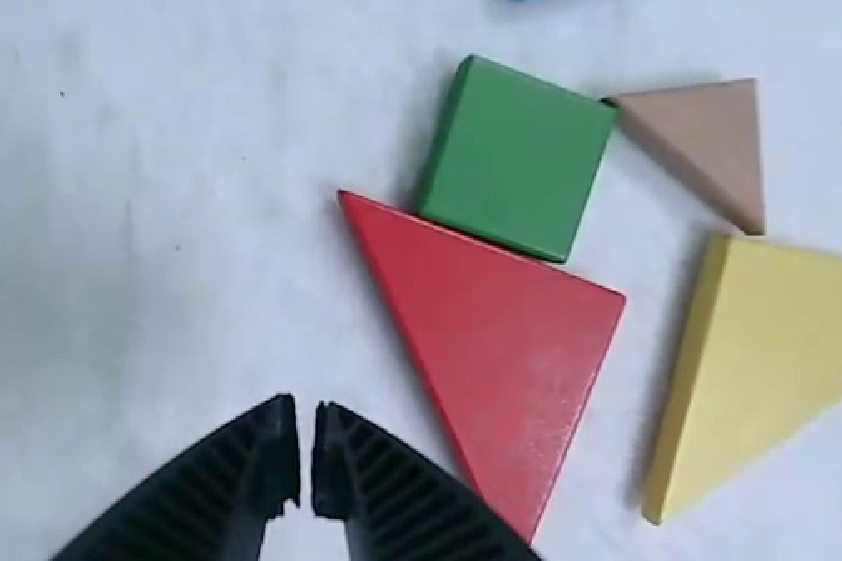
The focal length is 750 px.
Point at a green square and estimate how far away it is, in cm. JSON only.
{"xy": [516, 157], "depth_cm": 16.1}
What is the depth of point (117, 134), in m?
0.163
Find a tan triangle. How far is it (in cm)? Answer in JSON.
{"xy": [708, 132], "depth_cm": 16.7}
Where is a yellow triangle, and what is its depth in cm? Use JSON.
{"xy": [757, 350], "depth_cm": 17.4}
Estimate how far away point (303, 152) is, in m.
0.168
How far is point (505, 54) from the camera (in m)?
0.170
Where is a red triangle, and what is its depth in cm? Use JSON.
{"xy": [500, 340], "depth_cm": 16.5}
